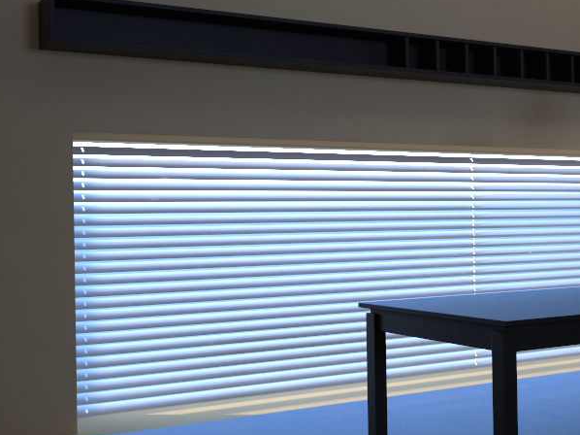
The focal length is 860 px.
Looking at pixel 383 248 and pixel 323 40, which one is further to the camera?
pixel 383 248

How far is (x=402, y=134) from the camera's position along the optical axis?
4.90 metres

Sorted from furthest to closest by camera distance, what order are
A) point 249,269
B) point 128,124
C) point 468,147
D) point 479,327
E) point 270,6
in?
point 468,147
point 249,269
point 270,6
point 128,124
point 479,327

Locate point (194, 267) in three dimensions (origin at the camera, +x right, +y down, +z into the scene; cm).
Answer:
(-52, 27, 462)

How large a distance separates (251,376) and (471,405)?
1210 mm

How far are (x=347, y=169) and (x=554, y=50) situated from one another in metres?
1.44

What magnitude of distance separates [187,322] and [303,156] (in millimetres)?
1172

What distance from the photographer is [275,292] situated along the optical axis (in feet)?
16.0

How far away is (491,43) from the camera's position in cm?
497

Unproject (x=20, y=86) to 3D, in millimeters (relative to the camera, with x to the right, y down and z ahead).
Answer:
(-1211, -587, 3837)

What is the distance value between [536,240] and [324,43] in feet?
7.44

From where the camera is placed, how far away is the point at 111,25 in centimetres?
402

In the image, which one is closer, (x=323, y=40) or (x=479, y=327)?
(x=479, y=327)

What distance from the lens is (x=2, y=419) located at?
3.77m

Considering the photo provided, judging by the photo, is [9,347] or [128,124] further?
[128,124]

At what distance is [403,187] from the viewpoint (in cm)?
534

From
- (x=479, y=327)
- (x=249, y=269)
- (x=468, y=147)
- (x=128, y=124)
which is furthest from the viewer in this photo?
(x=468, y=147)

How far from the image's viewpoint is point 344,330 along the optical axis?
5102mm

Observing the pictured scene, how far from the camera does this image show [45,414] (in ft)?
12.7

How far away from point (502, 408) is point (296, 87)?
2.16 m

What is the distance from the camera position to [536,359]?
5871mm

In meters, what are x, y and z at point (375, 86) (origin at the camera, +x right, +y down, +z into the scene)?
(0.48, -0.73, 4.82)

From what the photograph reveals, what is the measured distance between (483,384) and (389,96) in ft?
5.75
